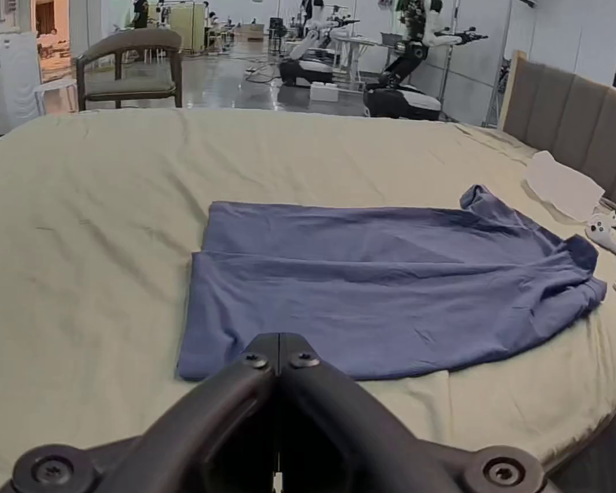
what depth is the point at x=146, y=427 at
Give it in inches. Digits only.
9.5
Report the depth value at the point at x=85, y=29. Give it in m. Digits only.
4.803
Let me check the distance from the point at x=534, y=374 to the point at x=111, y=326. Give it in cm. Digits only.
49.3
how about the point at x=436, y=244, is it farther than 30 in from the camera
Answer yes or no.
no
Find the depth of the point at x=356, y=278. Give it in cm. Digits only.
43.3
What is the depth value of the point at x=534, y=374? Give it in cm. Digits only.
32.6
